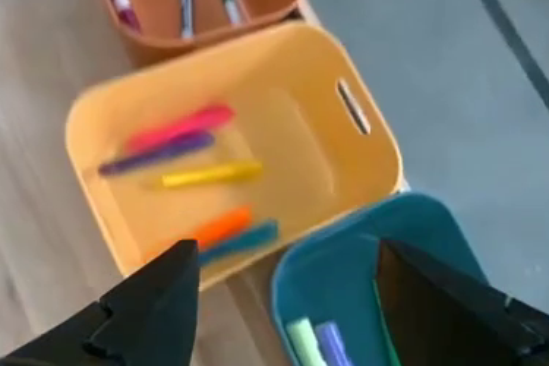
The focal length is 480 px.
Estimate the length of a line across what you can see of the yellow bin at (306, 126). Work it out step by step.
Physical size ≈ 21.3 cm
Edge pixels: (94, 212), (366, 88)
Size in the image = √((366 − 94)² + (212 − 88)²) = 299 px
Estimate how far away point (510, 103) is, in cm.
157.1
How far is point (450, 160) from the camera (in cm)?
144.8
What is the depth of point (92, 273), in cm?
33.9
